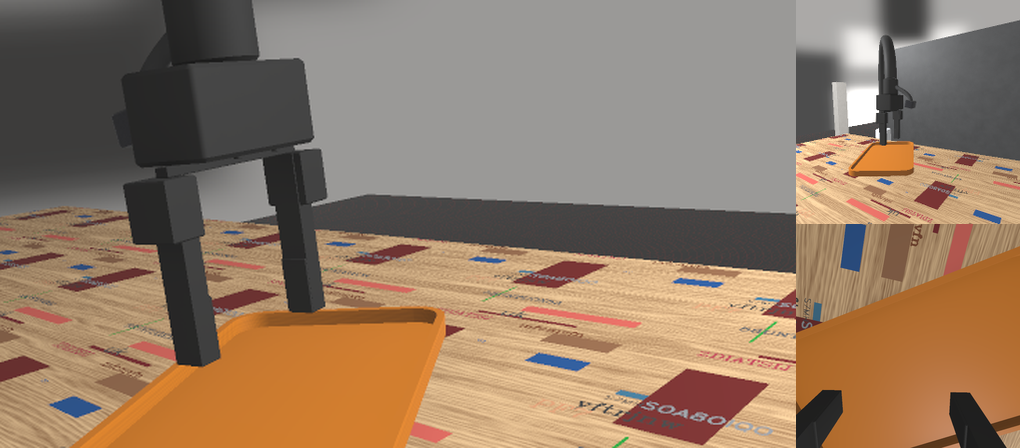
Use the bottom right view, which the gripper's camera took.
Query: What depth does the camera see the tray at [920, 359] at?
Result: Its depth is about 17.6 centimetres.
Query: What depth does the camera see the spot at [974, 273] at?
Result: Its depth is about 15.7 centimetres.
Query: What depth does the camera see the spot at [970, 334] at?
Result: Its depth is about 16.9 centimetres.
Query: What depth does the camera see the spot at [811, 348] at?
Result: Its depth is about 17.5 centimetres.
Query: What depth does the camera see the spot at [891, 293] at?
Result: Its depth is about 16.4 centimetres.
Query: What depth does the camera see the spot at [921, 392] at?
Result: Its depth is about 18.4 centimetres.
